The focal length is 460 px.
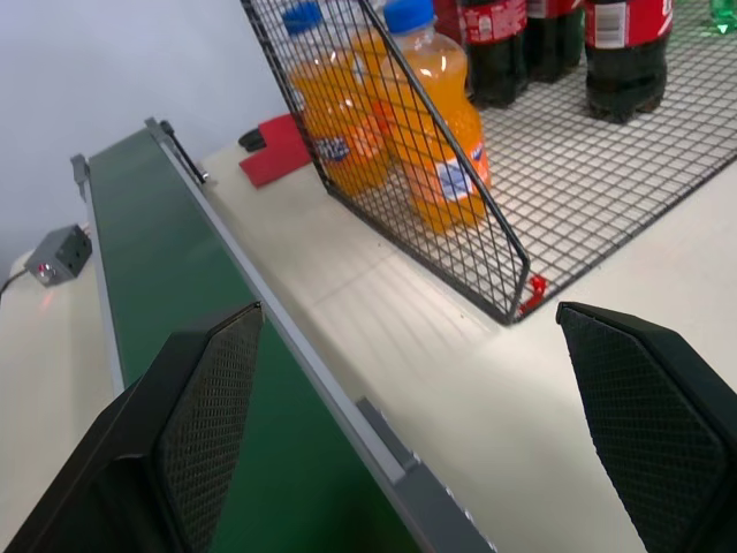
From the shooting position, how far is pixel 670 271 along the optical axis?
0.259 meters

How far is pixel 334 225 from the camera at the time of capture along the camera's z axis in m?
0.400

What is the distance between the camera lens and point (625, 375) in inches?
3.09

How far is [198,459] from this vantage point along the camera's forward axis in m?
0.068

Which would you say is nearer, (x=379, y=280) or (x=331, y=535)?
(x=331, y=535)

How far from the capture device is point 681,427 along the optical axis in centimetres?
6.5

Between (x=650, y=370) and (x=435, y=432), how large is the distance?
0.571ft

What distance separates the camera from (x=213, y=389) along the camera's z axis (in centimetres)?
7.5

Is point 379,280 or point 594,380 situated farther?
point 379,280

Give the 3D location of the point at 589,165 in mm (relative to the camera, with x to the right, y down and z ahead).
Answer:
(169, -88, 350)

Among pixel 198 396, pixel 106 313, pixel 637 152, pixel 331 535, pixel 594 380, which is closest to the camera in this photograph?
pixel 198 396

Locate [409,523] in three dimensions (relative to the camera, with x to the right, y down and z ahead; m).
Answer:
(0.012, 0.074, 0.137)

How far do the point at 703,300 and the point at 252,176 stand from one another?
430 mm

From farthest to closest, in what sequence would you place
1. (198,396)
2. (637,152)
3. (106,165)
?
1. (106,165)
2. (637,152)
3. (198,396)

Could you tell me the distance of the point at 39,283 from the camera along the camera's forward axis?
508 millimetres

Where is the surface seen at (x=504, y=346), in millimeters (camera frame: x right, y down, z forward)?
(76, 38, 257)

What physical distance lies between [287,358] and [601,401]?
0.138 m

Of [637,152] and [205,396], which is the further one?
[637,152]

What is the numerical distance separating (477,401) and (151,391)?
0.199m

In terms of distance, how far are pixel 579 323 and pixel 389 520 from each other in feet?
0.287

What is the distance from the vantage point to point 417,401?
0.249m

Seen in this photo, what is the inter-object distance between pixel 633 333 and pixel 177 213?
1.103ft

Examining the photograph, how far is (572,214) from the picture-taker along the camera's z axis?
1.037 feet
